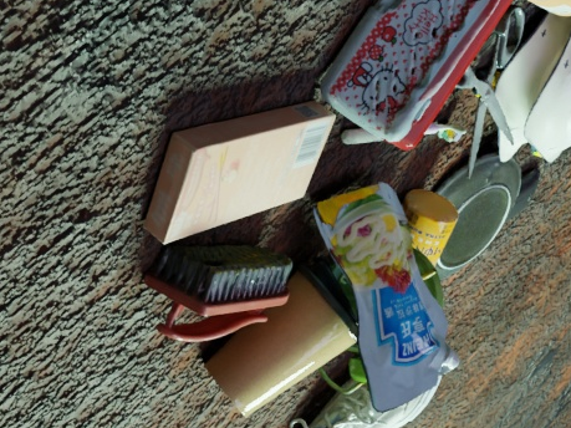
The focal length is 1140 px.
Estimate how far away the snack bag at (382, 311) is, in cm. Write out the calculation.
Edges: (357, 188), (420, 395)
Real size parallel to the image plane ≈ 19.2 cm
Size in the image = sqrt((420 - 357)^2 + (395 - 188)^2) = 216 px
Depth = focal length * real size / size in the image = 1140 * 19.2 / 216 = 101.3 cm
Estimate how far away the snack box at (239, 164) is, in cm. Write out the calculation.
Edges: (153, 192), (330, 132)
Real size parallel to the image plane ≈ 14.1 cm
Size in the image = sqrt((330 - 153)^2 + (192 - 132)^2) = 187 px
Depth = focal length * real size / size in the image = 1140 * 14.1 / 187 = 86.0 cm
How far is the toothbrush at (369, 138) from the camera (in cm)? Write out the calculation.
Edges: (339, 135), (465, 133)
Real size parallel to the image plane ≈ 11.5 cm
Size in the image = sqrt((465 - 339)^2 + (135 - 133)^2) = 126 px
Depth = focal length * real size / size in the image = 1140 * 11.5 / 126 = 104.0 cm
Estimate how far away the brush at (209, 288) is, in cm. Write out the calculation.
Edges: (143, 279), (289, 279)
Real size parallel to the image plane ≈ 11.7 cm
Size in the image = 289 - 143 = 146 px
Depth = focal length * real size / size in the image = 1140 * 11.7 / 146 = 91.4 cm
